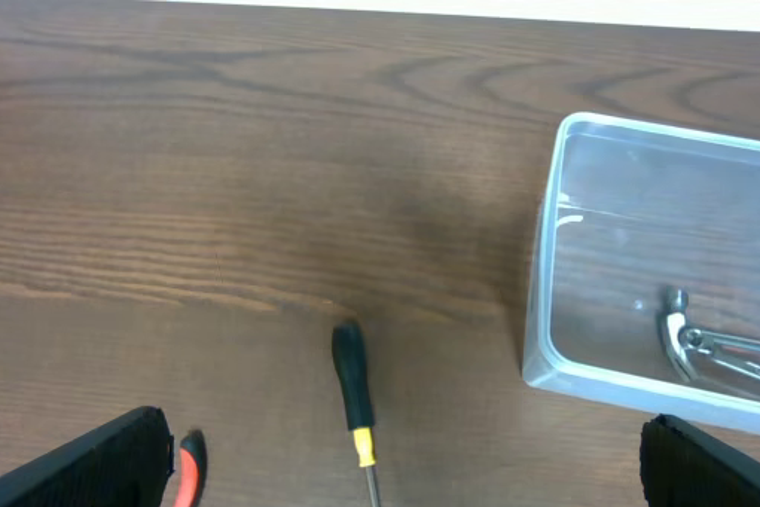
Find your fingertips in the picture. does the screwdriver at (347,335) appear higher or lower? higher
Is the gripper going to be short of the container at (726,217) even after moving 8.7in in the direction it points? yep
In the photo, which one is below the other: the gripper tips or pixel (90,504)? pixel (90,504)
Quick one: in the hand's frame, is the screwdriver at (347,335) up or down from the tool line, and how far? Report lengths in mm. down: 127
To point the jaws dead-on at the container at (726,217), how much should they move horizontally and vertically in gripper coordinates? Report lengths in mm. right: 271, then down: 68
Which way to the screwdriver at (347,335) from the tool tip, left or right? left
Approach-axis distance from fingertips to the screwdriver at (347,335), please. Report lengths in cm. 22.6
